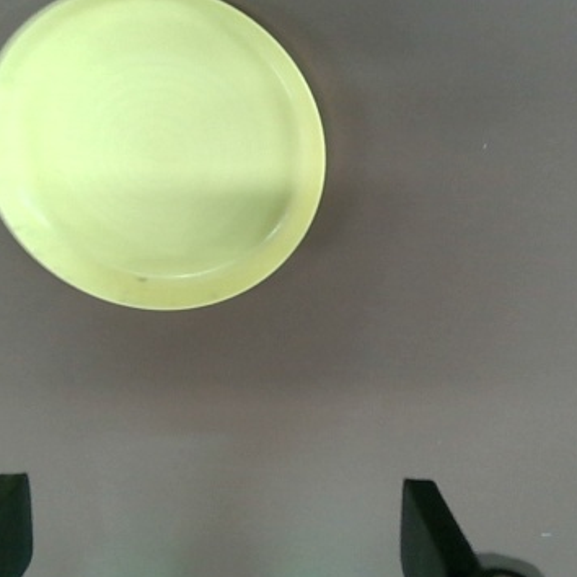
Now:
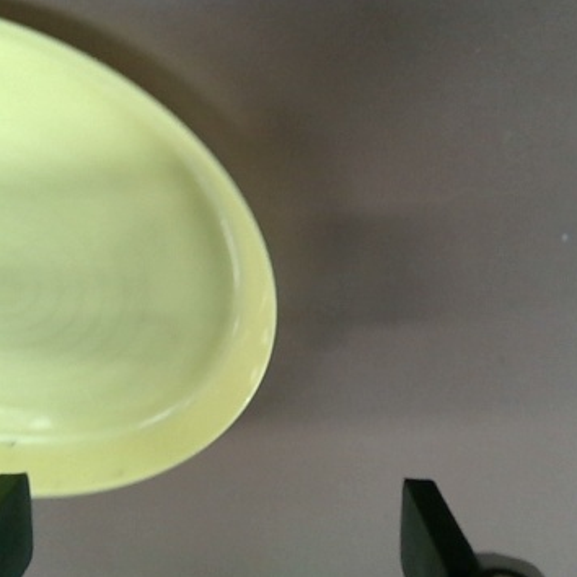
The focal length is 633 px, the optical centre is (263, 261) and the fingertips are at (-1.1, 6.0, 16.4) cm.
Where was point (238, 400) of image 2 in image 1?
[284, 253]
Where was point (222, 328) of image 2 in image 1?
[282, 207]
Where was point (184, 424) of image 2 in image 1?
[253, 265]
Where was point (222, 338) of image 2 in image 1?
[282, 216]
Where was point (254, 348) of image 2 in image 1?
[299, 223]
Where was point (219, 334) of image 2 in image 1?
[280, 211]
